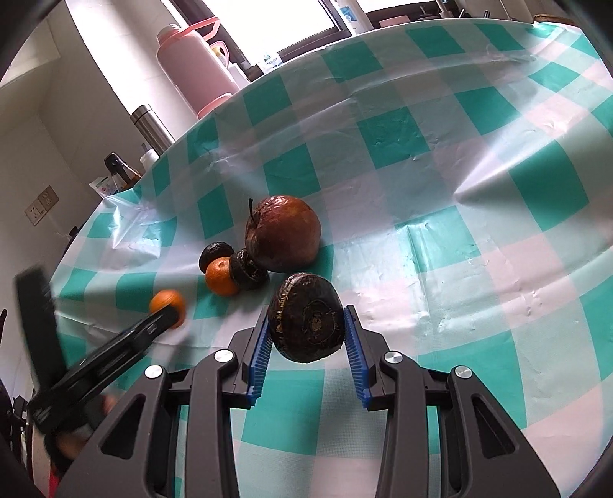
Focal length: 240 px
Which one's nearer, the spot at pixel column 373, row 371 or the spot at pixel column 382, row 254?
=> The spot at pixel column 373, row 371.
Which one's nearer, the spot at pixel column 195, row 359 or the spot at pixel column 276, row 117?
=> The spot at pixel column 195, row 359.
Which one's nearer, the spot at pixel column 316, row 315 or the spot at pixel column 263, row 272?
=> The spot at pixel column 316, row 315.
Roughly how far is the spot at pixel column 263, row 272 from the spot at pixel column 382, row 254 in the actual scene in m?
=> 0.107 m.
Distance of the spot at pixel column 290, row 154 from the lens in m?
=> 0.238 m.
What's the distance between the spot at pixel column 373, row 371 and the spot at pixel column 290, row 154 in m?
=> 0.225 m.
